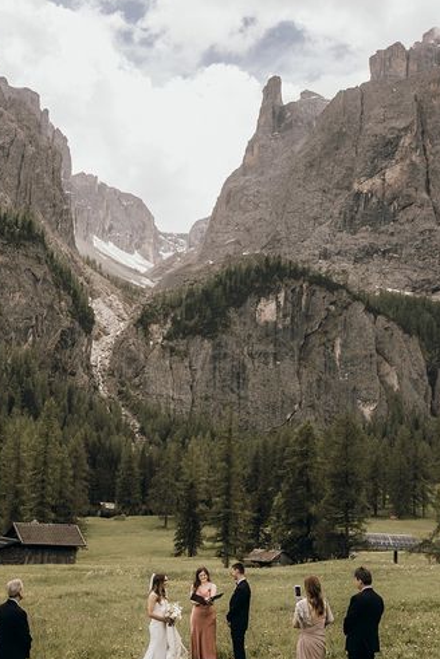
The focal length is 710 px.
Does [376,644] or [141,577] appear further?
[141,577]

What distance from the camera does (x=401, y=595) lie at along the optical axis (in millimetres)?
29017

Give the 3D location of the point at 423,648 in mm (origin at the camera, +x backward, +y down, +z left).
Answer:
(-18608, 8324, -5258)

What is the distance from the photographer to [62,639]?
20932 mm

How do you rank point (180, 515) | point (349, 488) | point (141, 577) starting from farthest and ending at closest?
1. point (180, 515)
2. point (349, 488)
3. point (141, 577)

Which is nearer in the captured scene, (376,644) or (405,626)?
(376,644)

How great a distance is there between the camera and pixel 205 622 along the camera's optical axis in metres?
17.0

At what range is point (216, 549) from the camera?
76546 mm

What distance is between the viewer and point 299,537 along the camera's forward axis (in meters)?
65.3

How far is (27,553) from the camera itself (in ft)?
222

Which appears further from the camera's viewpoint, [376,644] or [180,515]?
[180,515]

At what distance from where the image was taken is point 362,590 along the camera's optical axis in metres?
12.8

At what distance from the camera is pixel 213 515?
6950 centimetres

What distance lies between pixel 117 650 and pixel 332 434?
175 feet

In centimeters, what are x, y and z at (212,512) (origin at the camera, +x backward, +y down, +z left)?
(-6962, 1807, 75)

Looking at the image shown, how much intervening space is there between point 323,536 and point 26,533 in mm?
28169

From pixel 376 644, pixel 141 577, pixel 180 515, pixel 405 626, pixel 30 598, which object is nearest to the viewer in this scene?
pixel 376 644

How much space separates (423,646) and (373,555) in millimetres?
50139

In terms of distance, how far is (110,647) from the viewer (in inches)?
795

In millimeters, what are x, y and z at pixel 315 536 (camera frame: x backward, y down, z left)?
(-64118, 18714, -8584)

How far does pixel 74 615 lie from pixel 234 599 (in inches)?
506

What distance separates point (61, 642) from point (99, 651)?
1498 millimetres

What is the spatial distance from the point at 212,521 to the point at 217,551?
5553 mm
